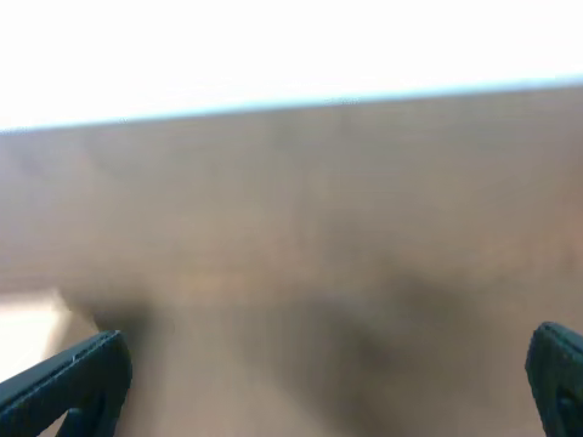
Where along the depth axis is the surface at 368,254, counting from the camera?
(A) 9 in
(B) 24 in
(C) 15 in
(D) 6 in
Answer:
C
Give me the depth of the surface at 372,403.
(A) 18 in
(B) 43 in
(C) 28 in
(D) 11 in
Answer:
D
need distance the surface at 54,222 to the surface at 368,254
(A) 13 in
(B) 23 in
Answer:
A
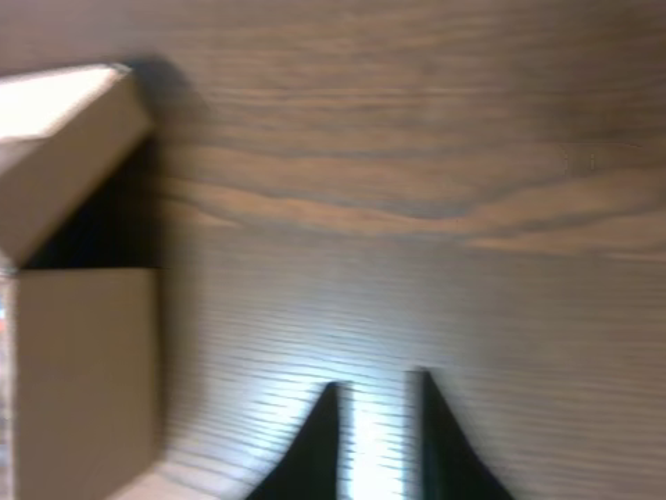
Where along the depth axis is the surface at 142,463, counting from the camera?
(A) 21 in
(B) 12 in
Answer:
B
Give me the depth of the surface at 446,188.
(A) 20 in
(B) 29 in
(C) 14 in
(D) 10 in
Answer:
D
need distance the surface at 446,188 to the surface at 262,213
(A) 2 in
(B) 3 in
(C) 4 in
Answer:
C
